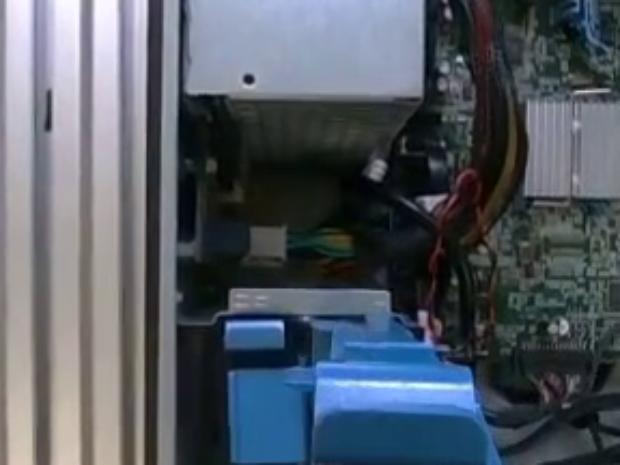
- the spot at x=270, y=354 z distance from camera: 0.23 m
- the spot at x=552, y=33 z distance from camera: 0.38 m
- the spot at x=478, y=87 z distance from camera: 0.31 m
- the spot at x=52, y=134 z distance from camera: 0.39 m
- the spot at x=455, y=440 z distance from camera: 0.10 m
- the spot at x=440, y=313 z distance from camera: 0.32 m
